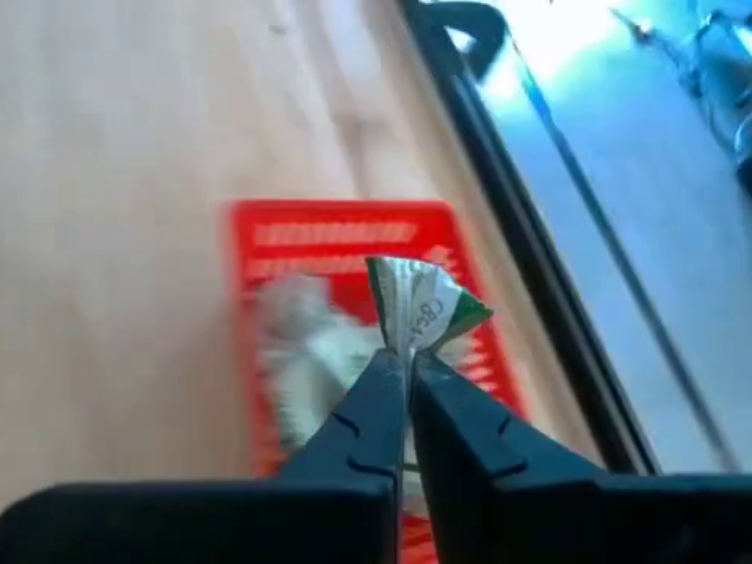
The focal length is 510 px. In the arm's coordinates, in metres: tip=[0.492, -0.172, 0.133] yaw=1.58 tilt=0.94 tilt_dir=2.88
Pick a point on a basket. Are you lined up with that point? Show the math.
Basket: at (340, 235)
Spot straight below the gripper: (280, 476)
Offset right in the image ≈ 0.013 m
Offset up in the image ≈ 0.106 m
Image right, in the arm's axes = (cos(yaw), sin(yaw)) = (cos(1.58), sin(1.58)) = (-0.009, 1.000)
Image up, in the arm's axes = (-sin(yaw), cos(yaw)) = (-1.000, -0.009)
Move = offset right × image right + offset up × image up = 0.013 × (-0.009, 1.000) + 0.106 × (-1.000, -0.009) = (-0.106, 0.012) m
New position = tip + move = (0.492, -0.172) + (-0.106, 0.012) = (0.386, -0.160) m
Distance to move = √((-0.106)² + 0.012²) = 0.107 m
Lined up (within 0.02 m)? 0.107 ≥ 0.02, so no
